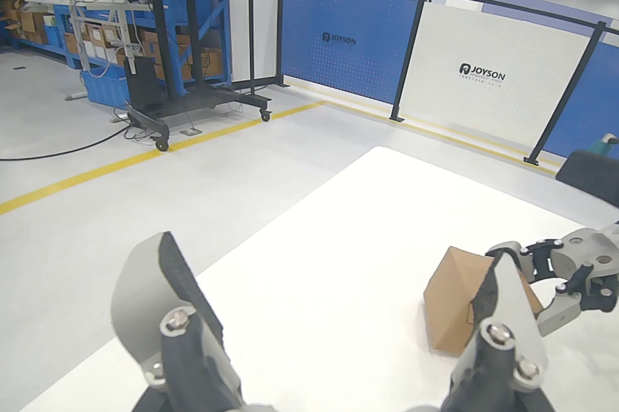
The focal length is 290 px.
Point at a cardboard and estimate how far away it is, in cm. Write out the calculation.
Position in the image: (453, 285)
Edges: (437, 350), (465, 251)
Size in the image = sqrt((465 - 437)^2 + (350 - 251)^2) = 103 px
Real size: about 10.9 cm
Distance = focal length * real size / size in the image = 290 * 10.9 / 103 = 30.7 cm
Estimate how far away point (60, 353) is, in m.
0.797
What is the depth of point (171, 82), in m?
2.039
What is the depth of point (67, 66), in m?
3.026
